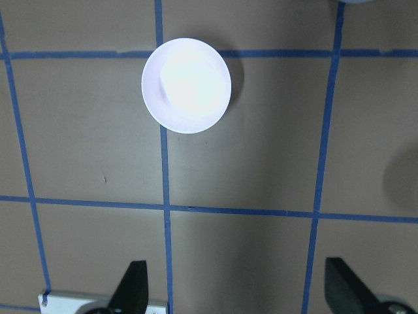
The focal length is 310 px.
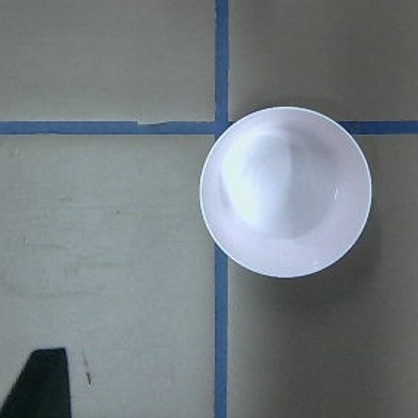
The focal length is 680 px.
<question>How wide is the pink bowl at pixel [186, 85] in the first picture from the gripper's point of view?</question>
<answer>4.8 inches.</answer>
